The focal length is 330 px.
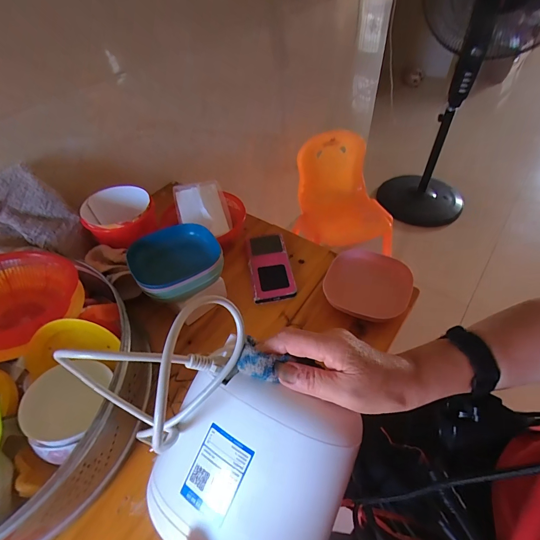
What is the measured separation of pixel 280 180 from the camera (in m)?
1.25

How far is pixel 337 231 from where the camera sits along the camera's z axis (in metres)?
1.18

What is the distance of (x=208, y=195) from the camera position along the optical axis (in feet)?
2.21

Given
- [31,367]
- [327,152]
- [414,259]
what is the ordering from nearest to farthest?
[31,367] → [327,152] → [414,259]

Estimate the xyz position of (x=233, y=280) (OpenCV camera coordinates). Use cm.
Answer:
(-6.8, 1.9, 60.4)

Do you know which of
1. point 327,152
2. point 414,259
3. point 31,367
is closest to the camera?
point 31,367

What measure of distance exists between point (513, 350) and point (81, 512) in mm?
512

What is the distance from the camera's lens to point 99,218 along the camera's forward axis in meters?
0.66

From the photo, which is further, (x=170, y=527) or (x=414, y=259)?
(x=414, y=259)

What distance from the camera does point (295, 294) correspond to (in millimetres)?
591

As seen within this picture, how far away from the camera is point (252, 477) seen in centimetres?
26.7

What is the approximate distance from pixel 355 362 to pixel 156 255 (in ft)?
1.38

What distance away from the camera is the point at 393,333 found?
555 millimetres

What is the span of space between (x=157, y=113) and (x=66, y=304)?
50.4 cm

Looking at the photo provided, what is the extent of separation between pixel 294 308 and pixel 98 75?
0.57m

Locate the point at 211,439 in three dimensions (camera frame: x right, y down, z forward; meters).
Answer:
(-0.051, 0.147, 0.284)

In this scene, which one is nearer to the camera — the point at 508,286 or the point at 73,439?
the point at 73,439

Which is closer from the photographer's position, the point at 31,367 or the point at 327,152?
the point at 31,367

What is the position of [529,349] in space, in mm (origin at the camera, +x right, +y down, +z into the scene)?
(245, 75, 308)

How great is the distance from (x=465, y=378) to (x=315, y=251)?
1.345 feet

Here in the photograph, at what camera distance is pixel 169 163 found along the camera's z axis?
87.0cm

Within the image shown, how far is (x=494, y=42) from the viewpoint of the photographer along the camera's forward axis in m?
1.15

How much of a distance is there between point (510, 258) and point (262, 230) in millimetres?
1462
